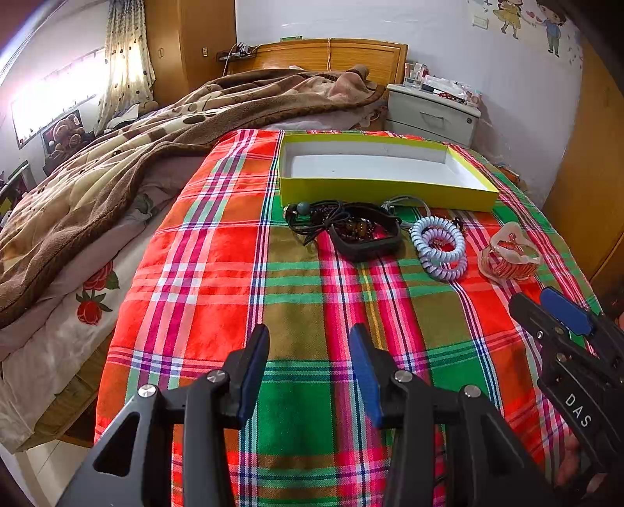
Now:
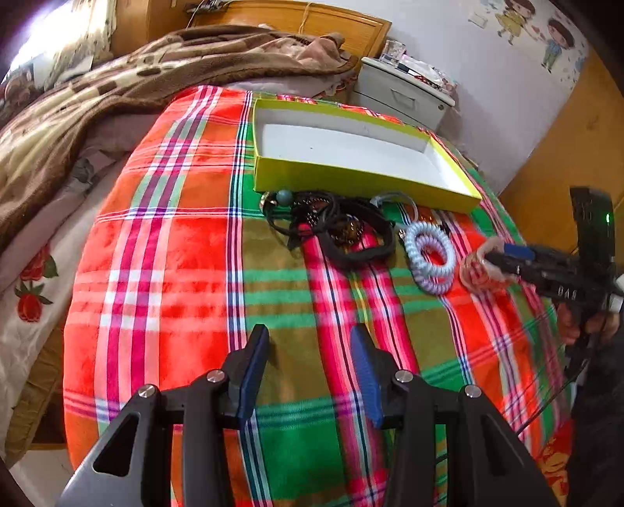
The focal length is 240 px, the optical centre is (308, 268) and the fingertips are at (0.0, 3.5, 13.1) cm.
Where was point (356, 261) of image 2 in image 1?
[362, 252]
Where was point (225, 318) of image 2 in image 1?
[248, 295]
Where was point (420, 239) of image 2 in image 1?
[428, 231]
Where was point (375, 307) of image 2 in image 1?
[380, 289]
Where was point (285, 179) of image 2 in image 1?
[304, 194]
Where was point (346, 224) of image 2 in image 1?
[357, 225]
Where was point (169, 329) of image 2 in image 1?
[204, 302]
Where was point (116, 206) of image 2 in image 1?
[172, 223]
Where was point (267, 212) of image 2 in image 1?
[289, 220]
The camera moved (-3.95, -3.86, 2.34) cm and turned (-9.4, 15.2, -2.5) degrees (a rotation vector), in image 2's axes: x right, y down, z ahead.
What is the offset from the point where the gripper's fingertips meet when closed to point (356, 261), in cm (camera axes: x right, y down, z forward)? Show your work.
Match in image 1: (362, 252)
Lens distortion: small
With the camera's turn undone = (362, 252) rotated by (9.4, -15.2, 2.5) degrees = (299, 213)
Disparity in x = 299 - 356 = -57 px
Pixels from centre = 299 - 308 = -9 px
Depth = (focal length * move right - pixels from centre * move ahead) / disparity = (240 * (-3.95) - (-9) * 2.34) / (-57) = (-948 - (-21.06)) / (-57) = -926.94 / (-57) = 16.3 cm
Right of the camera = (x - centre x) * depth / focal length = (356 - 308) * 16.3 / 240 = 3.3 cm
Down from the camera = (y - centre y) * depth / focal length = (261 - 268) * 16.3 / 240 = -0.5 cm
From the fingertips = (right, down, depth) - fingertips = (3.3, -0.5, 16.3) - (0.0, 3.5, 13.1) = (3.3, -4.0, 3.2) cm
Is that point where the fingertips would close? no
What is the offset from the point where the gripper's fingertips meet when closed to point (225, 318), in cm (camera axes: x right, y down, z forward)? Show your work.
Match in image 1: (248, 295)
Lens distortion: small
With the camera's turn undone = (248, 295) rotated by (9.4, -15.2, 2.5) degrees = (174, 252)
Disparity in y = 252 - 318 = -66 px
Pixels from centre = 252 - 268 = -16 px
Depth = (focal length * move down - pixels from centre * move ahead) / disparity = (240 * (-3.86) - (-16) * 2.34) / (-66) = (-926.4 - (-37.44)) / (-66) = -888.96 / (-66) = 13.5 cm
Right of the camera ≈ -5.0 cm
Down from the camera ≈ 3.0 cm
From the fingertips = (right, down, depth) - fingertips = (-5.0, 3.0, 13.5) - (0.0, 3.5, 13.1) = (-5.0, -0.5, 0.4) cm
Is that point where the fingertips would close? maybe
